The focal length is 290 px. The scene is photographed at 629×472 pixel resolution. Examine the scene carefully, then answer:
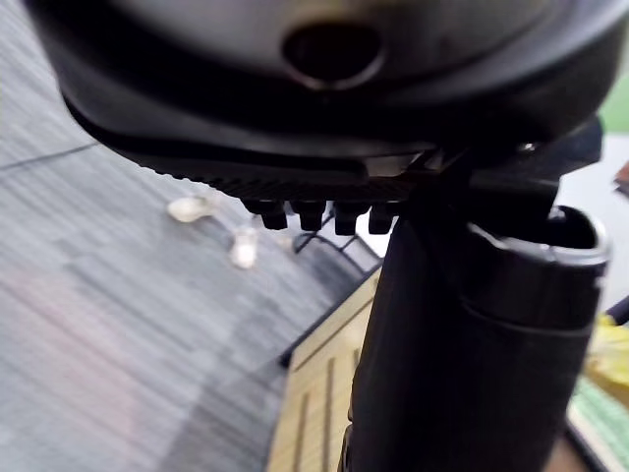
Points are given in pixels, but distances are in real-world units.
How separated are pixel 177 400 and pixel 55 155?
87.9cm

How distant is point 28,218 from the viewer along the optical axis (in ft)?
2.407

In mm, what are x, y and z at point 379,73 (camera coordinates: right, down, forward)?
(8, -26, 43)

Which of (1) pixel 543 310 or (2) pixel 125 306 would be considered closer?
(1) pixel 543 310

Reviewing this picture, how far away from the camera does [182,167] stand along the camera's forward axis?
0.060m

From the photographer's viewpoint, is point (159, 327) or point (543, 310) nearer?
point (543, 310)

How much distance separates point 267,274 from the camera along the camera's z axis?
1.300 m

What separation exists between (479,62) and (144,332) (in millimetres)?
886

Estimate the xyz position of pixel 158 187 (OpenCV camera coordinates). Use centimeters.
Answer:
(-69.7, -26.8, 120.8)

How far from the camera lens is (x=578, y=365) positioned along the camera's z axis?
44 millimetres

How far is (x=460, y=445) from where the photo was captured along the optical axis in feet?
0.160

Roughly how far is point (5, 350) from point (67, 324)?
11.2cm

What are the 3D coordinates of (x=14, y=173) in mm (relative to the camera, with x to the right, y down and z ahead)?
(-862, -217, 786)

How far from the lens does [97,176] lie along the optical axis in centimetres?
100.5

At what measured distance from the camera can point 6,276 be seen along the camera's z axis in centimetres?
61.5

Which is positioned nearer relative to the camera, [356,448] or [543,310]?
[543,310]

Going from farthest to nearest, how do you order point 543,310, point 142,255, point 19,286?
point 142,255 > point 19,286 > point 543,310

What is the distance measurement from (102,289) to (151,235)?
28.4cm

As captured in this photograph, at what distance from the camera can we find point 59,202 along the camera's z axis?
82.6 centimetres

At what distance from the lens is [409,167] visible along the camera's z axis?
0.060 metres

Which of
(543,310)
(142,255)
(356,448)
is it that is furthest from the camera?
(142,255)

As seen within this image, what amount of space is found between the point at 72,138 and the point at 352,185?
1.413 m

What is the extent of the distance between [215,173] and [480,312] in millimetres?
57
